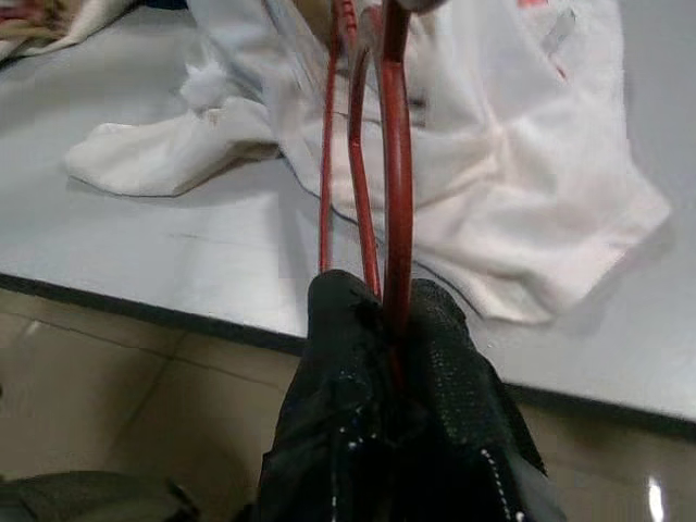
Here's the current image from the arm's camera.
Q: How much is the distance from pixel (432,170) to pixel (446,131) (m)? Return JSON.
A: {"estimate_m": 0.019}
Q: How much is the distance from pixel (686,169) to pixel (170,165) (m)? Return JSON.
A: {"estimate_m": 0.269}
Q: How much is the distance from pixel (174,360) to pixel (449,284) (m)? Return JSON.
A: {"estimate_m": 0.904}
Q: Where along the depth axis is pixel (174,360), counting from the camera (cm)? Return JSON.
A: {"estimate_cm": 95.5}
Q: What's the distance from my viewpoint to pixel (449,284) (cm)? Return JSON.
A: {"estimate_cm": 18.8}
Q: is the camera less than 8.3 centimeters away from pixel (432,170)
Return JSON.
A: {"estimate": false}
